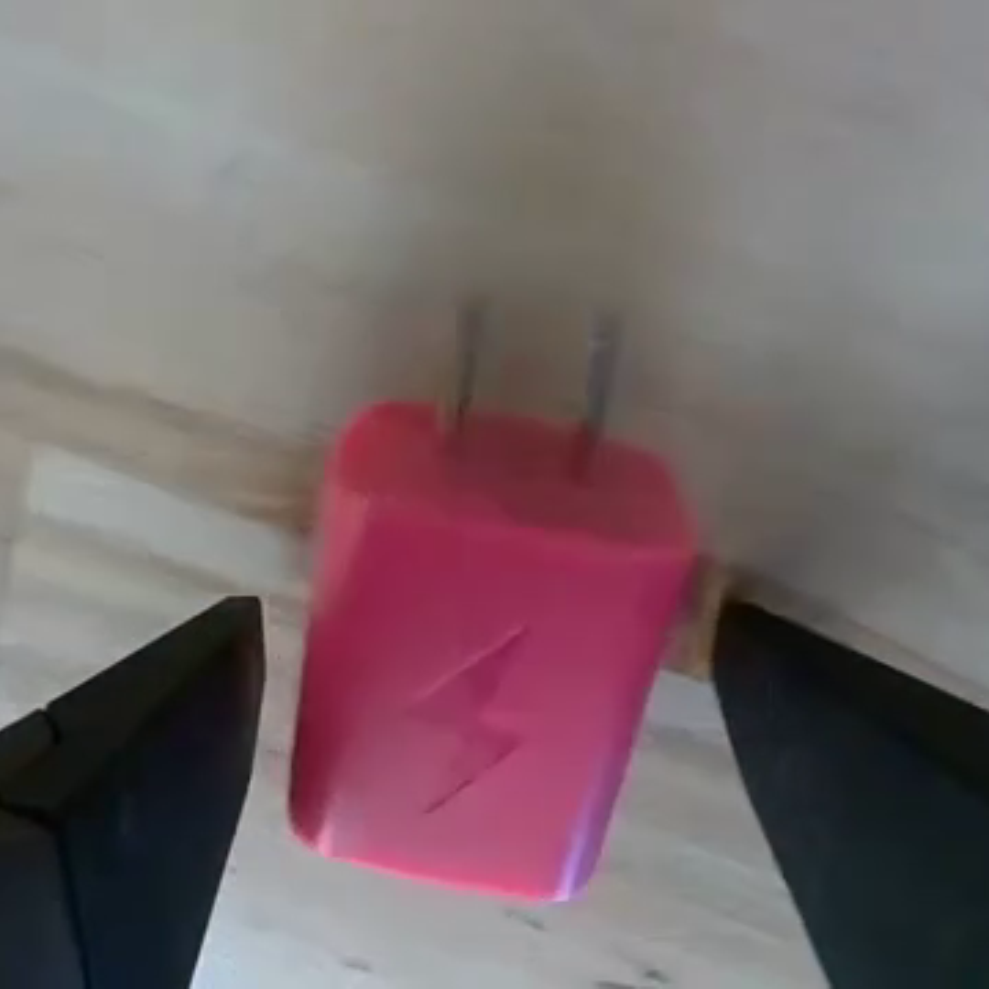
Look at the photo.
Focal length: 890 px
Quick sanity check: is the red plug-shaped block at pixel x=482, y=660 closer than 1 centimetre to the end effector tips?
No
